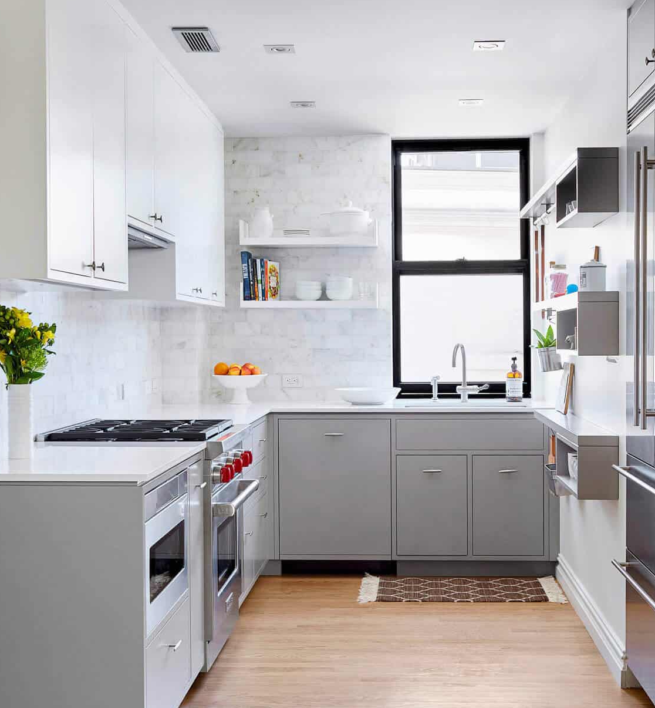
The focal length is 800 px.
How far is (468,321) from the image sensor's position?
5.06 metres

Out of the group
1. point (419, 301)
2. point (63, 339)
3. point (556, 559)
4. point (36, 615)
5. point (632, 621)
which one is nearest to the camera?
point (36, 615)

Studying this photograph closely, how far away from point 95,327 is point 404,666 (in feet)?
6.64

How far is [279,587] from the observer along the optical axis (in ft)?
13.8

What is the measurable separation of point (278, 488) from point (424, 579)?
3.07 ft

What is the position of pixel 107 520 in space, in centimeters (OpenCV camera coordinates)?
(-62, 47, 225)

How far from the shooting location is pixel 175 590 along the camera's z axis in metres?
2.58

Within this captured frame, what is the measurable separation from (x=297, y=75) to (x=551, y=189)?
50.9 inches

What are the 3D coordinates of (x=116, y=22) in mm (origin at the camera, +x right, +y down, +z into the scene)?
(-766, -1205, 2905)

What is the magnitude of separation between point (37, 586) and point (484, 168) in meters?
3.81

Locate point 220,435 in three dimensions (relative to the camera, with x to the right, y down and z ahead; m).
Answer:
(-0.43, 0.33, 3.22)

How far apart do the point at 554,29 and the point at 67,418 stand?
255 centimetres

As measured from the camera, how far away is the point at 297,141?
16.2 ft

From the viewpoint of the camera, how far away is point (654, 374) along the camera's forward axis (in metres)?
2.54

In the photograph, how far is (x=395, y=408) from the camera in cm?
437

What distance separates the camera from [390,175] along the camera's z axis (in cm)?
494

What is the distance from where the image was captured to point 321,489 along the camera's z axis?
4.36m

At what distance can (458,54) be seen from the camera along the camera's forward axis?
3455 millimetres

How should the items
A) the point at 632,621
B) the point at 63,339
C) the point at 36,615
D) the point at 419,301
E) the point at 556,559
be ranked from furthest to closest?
the point at 419,301 > the point at 556,559 > the point at 63,339 > the point at 632,621 > the point at 36,615

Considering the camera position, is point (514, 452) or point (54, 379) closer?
point (54, 379)

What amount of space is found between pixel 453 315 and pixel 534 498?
1.32m

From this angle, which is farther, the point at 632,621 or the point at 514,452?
the point at 514,452

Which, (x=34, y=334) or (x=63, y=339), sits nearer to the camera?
(x=34, y=334)
